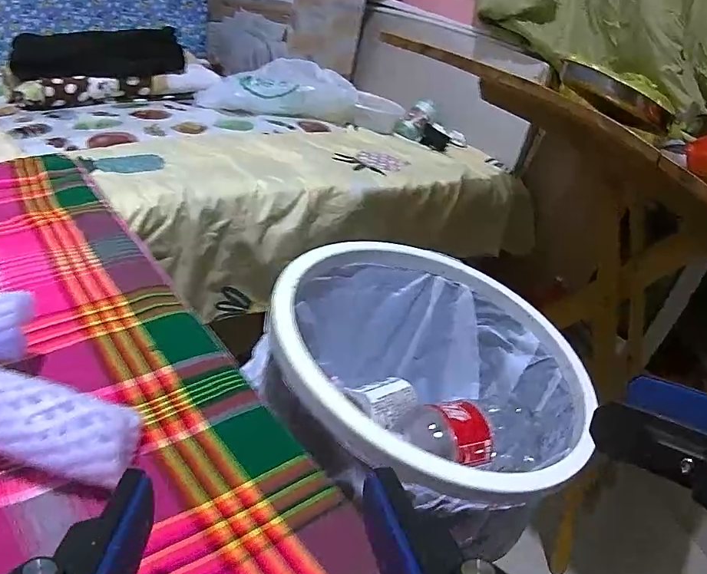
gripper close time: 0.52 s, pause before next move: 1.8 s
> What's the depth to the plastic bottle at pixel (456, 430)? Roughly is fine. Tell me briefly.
About 11 in.
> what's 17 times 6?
102
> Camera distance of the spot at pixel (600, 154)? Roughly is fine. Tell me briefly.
About 23 in.
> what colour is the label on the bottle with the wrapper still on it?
the label is red.
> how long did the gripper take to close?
it took 0.52 s to close.
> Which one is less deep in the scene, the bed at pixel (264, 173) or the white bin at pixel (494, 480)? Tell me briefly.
It looks like the white bin is nearer.
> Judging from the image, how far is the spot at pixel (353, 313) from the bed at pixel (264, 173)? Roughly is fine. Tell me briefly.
My estimate is 16 in.
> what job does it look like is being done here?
probably throwing away trash
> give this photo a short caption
lined bin between a plaid cloth and a bed
